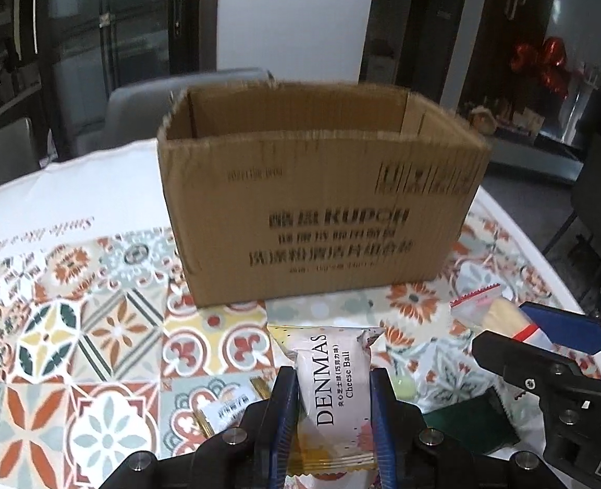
From where the picture was taken, the cheese ball packet at pixel (x=333, y=379) is about 105 mm away.
The z-distance from the camera to the open cardboard box at pixel (x=320, y=201) is 210 mm.
The cheese ball packet at pixel (x=333, y=379) lies at a distance from the surface at (x=160, y=157) of about 151 mm.
From the viewpoint of this photo, the surface at (x=361, y=340) is 119 mm away.
